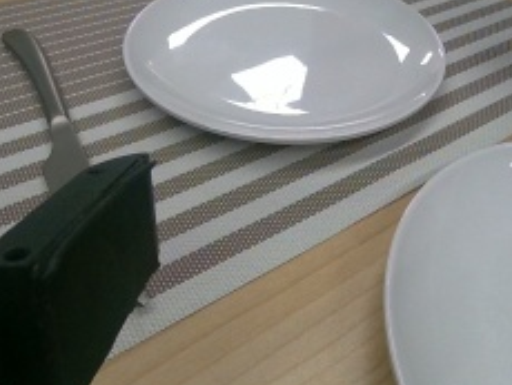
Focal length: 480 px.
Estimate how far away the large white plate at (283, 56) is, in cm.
29.2
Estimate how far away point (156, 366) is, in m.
0.17
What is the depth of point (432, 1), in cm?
40.3
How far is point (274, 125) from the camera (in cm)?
26.0
